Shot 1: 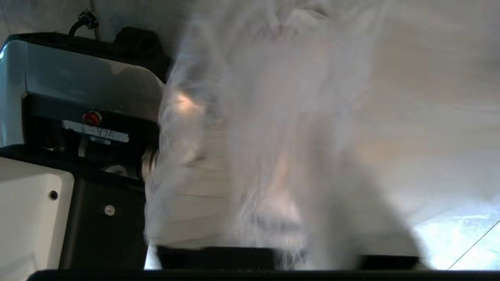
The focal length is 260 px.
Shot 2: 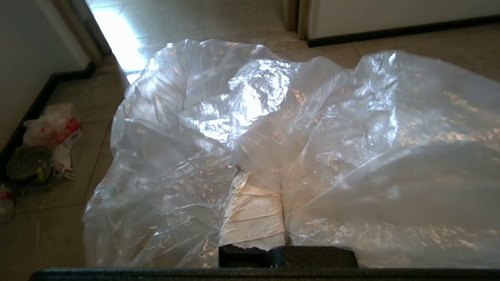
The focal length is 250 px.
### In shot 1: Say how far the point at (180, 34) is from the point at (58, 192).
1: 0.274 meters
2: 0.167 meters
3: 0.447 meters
3

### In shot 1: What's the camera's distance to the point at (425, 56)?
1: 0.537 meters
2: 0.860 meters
1

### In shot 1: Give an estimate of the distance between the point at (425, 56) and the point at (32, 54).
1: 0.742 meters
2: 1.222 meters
1

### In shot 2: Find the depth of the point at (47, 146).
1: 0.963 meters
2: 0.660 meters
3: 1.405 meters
1

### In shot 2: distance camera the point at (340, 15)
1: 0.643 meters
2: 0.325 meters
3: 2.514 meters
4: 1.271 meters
4

